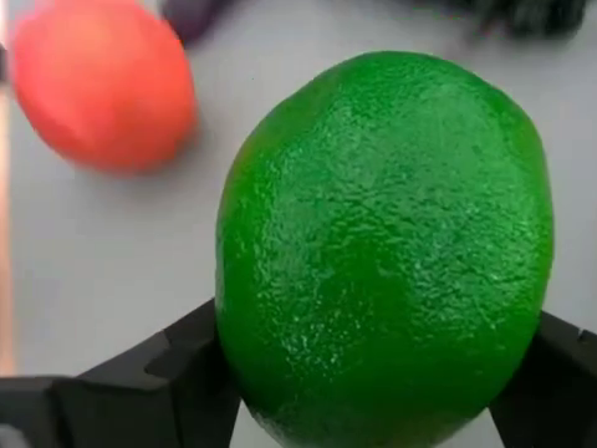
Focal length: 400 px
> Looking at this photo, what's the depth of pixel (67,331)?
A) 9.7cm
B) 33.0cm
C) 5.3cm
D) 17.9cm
D
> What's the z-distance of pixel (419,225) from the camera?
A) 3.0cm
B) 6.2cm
B
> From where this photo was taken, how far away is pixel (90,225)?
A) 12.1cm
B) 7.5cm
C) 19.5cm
C
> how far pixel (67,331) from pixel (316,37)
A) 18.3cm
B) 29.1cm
A
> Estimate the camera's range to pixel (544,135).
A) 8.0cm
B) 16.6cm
B
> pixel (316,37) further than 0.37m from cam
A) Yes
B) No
B
